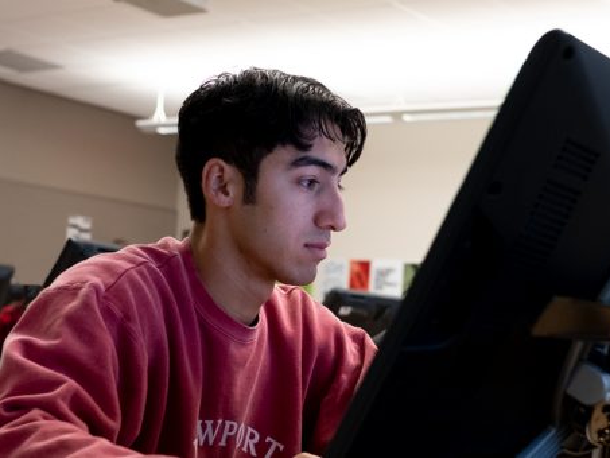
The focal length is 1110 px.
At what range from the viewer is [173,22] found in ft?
22.7

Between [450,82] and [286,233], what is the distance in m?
6.96

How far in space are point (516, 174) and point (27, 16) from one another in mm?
6689

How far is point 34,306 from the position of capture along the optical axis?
114 centimetres

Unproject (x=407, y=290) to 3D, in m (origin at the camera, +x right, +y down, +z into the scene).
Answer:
(0.07, 0.04, 0.79)

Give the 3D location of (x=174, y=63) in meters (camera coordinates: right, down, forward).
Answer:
(-0.95, -1.20, 8.08)

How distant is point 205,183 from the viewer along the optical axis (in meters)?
1.40

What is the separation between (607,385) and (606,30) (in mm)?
5797

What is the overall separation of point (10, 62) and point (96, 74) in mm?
660

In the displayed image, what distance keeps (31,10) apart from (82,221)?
142 inches

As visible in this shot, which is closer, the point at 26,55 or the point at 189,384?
the point at 189,384

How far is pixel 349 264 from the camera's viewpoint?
991 cm

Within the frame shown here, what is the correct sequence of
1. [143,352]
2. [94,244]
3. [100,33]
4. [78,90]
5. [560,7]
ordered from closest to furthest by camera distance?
[143,352] → [94,244] → [560,7] → [100,33] → [78,90]

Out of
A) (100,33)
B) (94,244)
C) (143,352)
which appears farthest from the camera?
(100,33)

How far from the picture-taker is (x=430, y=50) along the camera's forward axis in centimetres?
716

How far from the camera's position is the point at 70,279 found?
3.83 ft

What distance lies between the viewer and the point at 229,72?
1415 mm

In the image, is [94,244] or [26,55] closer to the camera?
[94,244]

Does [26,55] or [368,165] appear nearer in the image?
[26,55]

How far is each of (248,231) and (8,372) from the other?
0.39 meters

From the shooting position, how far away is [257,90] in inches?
53.4

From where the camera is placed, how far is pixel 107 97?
31.9 ft

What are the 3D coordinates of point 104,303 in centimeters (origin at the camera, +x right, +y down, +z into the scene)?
(-21, 8, 115)
